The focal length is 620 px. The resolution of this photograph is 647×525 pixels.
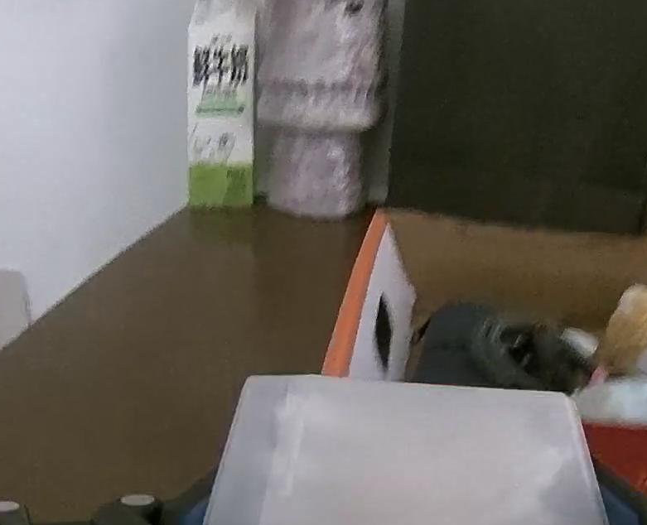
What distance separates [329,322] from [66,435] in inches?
7.77

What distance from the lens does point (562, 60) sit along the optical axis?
53.5 centimetres

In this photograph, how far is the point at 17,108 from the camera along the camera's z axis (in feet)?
2.645

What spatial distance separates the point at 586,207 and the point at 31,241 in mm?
774

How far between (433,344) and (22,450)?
0.235 meters

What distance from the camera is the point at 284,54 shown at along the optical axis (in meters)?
0.587

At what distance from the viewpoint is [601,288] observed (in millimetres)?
405

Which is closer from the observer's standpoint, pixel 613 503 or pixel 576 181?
pixel 613 503

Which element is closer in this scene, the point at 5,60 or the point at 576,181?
the point at 576,181

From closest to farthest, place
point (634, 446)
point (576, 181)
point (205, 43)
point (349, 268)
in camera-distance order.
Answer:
point (634, 446), point (349, 268), point (576, 181), point (205, 43)

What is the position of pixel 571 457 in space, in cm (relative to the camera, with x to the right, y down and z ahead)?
(5.2, 4.1, 11.9)

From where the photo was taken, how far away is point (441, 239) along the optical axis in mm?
418

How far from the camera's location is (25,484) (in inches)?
10.49

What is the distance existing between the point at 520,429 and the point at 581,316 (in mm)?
321

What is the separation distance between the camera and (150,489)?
0.269 m

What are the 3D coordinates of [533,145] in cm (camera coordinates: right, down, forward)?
(19.9, -11.6, 56.8)

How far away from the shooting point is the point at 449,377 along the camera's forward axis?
0.307 metres

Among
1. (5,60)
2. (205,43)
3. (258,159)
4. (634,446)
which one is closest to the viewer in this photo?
(634,446)

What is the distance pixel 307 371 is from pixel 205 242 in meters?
0.245

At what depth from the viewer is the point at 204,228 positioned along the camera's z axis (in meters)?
0.614

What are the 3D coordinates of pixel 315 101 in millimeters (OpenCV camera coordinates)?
(-11, -158, 594)

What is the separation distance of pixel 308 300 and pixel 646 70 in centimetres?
38.1

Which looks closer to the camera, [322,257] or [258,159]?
[322,257]
